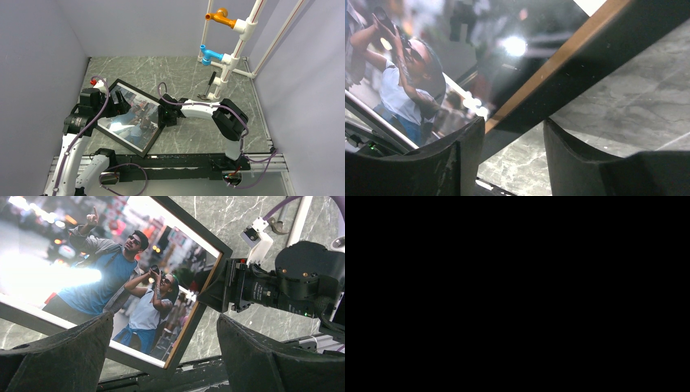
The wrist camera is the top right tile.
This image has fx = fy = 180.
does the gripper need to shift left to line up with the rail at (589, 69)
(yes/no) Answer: no
